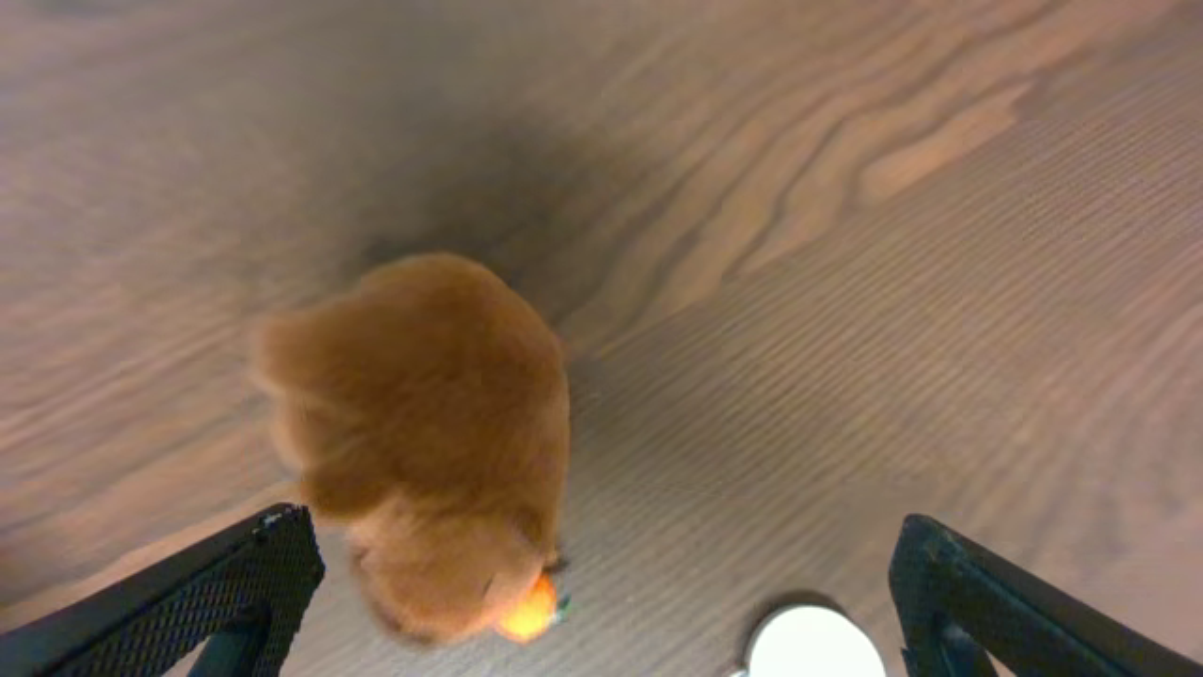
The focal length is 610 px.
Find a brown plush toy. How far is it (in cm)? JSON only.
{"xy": [410, 369], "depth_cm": 17.1}
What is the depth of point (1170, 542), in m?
0.254
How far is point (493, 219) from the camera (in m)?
0.264
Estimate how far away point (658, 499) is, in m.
0.241
